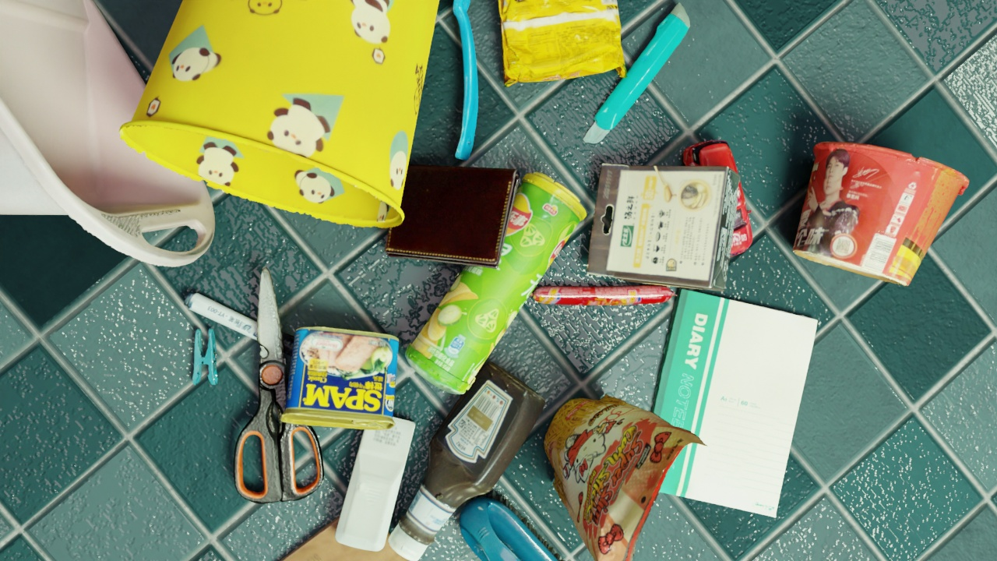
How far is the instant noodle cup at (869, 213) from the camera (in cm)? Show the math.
Edges: (814, 147), (966, 189)
Real size parallel to the image plane ≈ 15.2 cm
Size in the image = √((966 - 814)² + (189 - 147)²) = 158 px
Focal length ≈ 710 px
Depth = focal length × real size / size in the image = 710 × 15.2 / 158 = 68.3 cm
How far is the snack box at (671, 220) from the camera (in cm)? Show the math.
Edges: (592, 224), (733, 224)
Real size parallel to the image plane ≈ 13.7 cm
Size in the image = 733 - 592 = 141 px
Depth = focal length × real size / size in the image = 710 × 13.7 / 141 = 69.0 cm
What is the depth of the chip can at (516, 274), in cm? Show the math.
Edges: (562, 185), (427, 381)
Real size parallel to the image plane ≈ 22.8 cm
Size in the image = √((562 - 427)² + (381 - 185)²) = 238 px
Depth = focal length × real size / size in the image = 710 × 22.8 / 238 = 68.0 cm
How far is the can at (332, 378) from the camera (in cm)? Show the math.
Edges: (287, 378), (396, 378)
Real size parallel to the image plane ≈ 10.1 cm
Size in the image = 396 - 287 = 109 px
Depth = focal length × real size / size in the image = 710 × 10.1 / 109 = 65.8 cm
